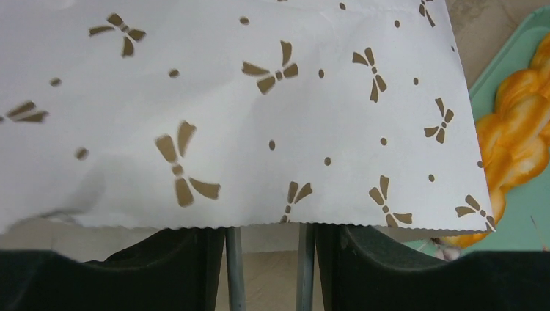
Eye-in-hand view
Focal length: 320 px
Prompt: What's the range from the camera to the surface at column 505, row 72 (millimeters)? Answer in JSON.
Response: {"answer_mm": 275}

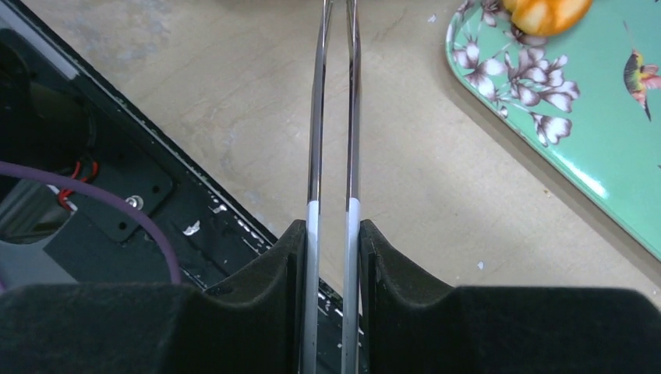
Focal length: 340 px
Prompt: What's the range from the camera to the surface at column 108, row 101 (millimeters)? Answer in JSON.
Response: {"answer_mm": 284}

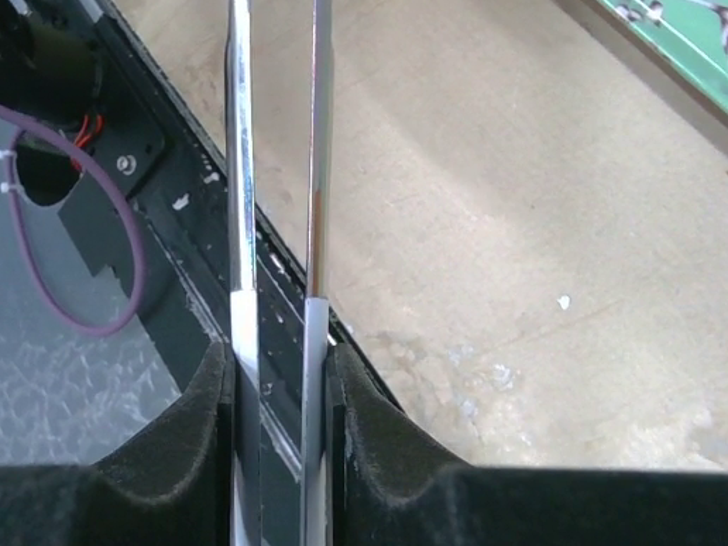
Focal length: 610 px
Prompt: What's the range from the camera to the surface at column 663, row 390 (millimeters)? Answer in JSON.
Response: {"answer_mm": 273}

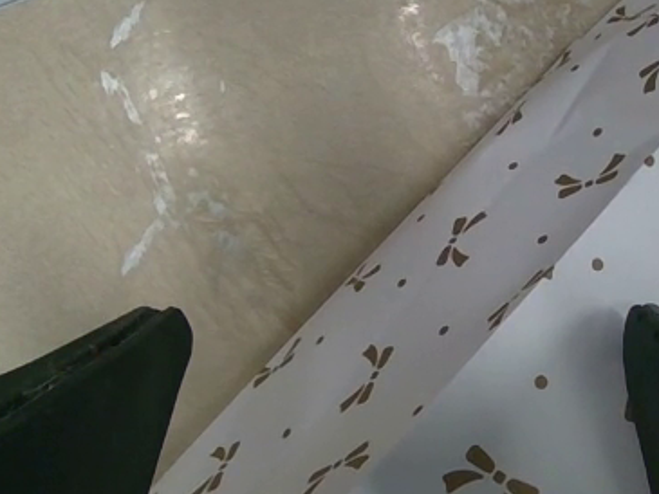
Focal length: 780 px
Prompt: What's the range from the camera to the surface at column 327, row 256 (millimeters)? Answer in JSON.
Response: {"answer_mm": 240}

